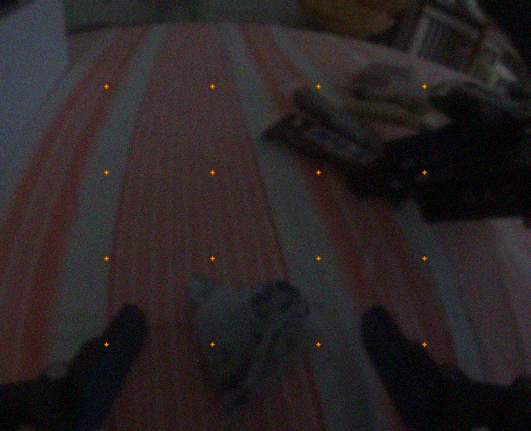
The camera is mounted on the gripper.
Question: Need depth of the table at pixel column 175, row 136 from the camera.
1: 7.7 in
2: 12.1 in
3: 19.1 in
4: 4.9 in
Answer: 1: 7.7 in

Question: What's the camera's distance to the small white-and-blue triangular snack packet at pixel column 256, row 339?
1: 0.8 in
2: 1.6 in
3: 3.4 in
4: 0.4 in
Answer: 3: 3.4 in

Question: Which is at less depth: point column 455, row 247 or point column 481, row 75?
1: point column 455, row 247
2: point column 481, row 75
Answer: 1: point column 455, row 247

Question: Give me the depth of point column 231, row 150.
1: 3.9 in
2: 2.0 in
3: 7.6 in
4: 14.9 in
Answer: 3: 7.6 in

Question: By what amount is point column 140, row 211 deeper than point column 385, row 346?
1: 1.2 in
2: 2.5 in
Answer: 2: 2.5 in

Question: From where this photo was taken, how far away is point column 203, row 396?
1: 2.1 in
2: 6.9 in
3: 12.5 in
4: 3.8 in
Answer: 4: 3.8 in

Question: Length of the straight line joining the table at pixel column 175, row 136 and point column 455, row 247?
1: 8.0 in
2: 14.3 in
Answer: 1: 8.0 in

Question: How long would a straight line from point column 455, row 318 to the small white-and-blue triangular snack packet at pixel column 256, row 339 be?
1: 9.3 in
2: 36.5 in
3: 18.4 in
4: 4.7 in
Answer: 4: 4.7 in

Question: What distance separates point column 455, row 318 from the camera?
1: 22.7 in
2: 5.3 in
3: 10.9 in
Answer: 2: 5.3 in

